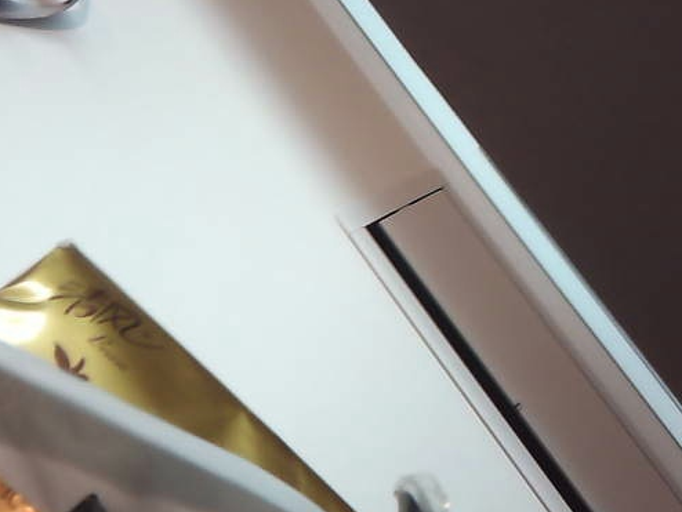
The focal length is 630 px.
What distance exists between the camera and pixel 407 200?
36.6 cm

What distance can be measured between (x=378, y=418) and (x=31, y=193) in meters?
0.162

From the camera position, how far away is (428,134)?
1.395 ft

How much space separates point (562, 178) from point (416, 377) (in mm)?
173

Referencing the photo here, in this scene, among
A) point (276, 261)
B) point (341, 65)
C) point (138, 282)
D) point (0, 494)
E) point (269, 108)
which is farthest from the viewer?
point (341, 65)

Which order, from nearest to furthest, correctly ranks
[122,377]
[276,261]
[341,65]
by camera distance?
[122,377], [276,261], [341,65]

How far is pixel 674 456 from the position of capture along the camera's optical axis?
40.2 cm

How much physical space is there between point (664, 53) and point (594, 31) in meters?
0.038

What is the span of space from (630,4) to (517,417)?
224 millimetres

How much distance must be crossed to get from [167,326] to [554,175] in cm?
26.6

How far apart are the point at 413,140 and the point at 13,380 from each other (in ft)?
1.069

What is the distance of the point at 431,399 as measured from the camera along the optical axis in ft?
0.956

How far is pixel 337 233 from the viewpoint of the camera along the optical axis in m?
0.310

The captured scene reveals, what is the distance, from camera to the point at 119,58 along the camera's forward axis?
0.280m

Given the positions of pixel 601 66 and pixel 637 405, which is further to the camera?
pixel 637 405

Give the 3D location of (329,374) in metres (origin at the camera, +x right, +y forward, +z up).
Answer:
(-0.005, 0.261, -0.049)

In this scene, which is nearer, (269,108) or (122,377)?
(122,377)

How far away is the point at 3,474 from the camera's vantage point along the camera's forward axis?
0.112 meters

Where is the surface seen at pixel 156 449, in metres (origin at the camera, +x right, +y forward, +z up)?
(-0.036, 0.122, -0.038)

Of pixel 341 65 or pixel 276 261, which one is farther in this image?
pixel 341 65

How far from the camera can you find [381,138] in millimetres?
385

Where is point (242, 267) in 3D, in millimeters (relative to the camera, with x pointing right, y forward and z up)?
(-41, 261, -5)

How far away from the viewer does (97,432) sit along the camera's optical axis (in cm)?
12.1
